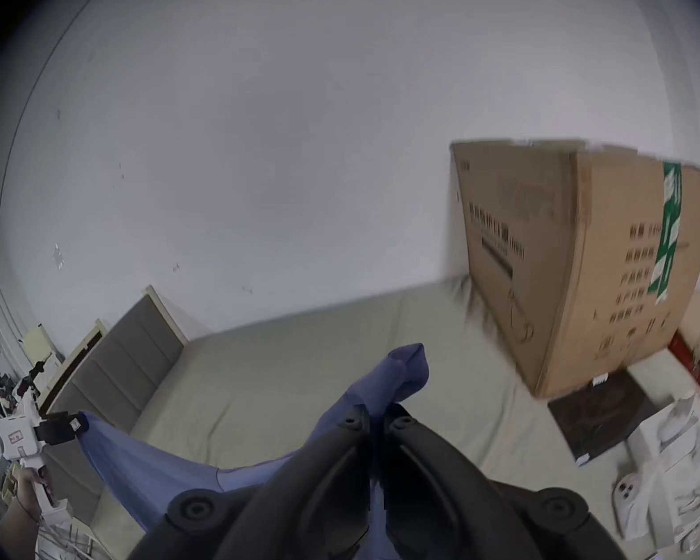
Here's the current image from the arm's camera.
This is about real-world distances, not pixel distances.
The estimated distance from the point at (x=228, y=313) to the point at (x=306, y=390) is 27 inches.
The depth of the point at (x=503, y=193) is 18 inches.
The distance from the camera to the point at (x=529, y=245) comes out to 15 inches.
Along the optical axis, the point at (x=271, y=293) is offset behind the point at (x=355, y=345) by 12 inches.
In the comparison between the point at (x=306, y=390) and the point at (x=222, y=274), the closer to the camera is the point at (x=306, y=390).
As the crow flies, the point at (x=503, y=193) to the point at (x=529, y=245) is 5 inches.
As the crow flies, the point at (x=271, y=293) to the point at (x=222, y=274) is 10 inches.
